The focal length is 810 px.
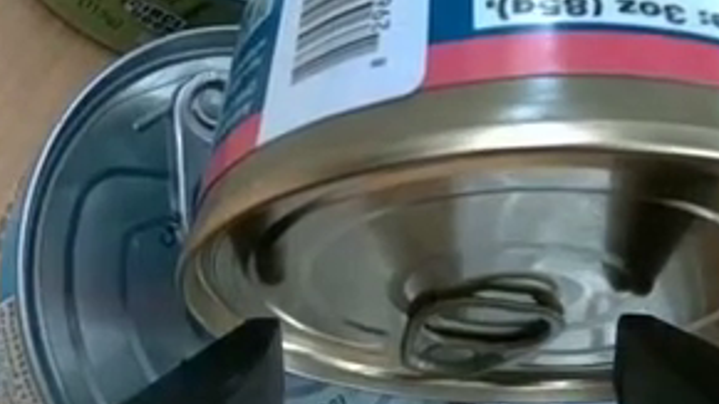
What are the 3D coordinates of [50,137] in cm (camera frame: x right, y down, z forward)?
(-4.4, -0.9, 11.5)

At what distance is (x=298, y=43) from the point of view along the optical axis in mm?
89

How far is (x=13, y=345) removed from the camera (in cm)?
11.5

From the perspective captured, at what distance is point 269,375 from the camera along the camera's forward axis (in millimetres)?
95

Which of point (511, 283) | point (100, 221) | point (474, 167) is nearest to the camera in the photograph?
point (474, 167)

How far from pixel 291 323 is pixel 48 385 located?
0.034m

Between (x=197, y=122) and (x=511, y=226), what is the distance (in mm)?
61

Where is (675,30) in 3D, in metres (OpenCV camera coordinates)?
(0.030, -0.016, 0.077)

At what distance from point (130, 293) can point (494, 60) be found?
0.070 meters

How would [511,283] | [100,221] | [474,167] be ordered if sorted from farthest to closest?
[100,221]
[511,283]
[474,167]

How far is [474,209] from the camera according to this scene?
86 mm

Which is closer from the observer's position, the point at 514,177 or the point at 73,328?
the point at 514,177

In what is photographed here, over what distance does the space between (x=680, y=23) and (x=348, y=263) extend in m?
0.045

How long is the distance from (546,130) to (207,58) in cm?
7.7

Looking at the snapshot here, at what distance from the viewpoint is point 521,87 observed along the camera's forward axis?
0.074 meters

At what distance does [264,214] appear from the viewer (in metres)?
0.084

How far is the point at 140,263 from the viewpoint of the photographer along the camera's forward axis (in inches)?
4.82

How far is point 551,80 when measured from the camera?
74 millimetres

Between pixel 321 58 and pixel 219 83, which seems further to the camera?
pixel 219 83

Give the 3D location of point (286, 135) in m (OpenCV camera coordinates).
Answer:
(-0.008, -0.007, 0.083)

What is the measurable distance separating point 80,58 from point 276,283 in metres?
0.082

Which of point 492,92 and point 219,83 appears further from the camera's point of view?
point 219,83

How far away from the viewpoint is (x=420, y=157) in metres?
0.074
